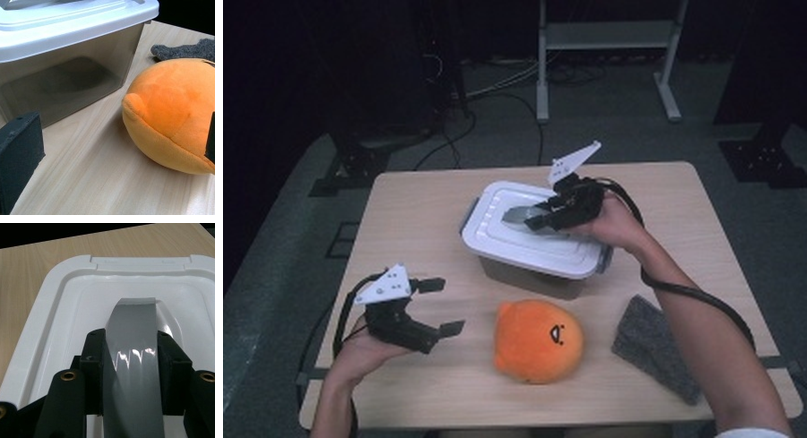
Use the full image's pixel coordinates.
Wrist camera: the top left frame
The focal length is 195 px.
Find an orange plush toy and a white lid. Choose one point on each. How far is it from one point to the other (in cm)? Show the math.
Orange plush toy: pixel (186, 107), depth: about 17.0 cm
White lid: pixel (52, 27), depth: about 17.2 cm
Gap in the image plane: about 13.8 cm
Depth gap = 17.2 - 17.0 = 0.2 cm
Total distance = sqrt(gap in the image plane^2 + depth gap^2) = sqrt(13.8^2 + 0.2^2) = 13.8 cm
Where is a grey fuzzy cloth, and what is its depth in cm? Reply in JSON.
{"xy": [208, 47], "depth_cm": 39.9}
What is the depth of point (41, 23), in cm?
17.0
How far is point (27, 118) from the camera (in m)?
0.08
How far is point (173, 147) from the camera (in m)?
0.17
